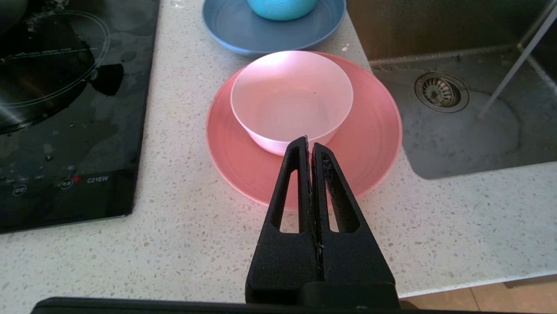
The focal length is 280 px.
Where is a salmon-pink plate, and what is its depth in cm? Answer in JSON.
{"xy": [364, 144], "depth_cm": 27.0}
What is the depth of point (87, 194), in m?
0.263
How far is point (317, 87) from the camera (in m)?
0.299
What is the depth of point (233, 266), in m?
0.236
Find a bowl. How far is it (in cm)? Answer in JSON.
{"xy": [290, 93], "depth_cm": 30.6}
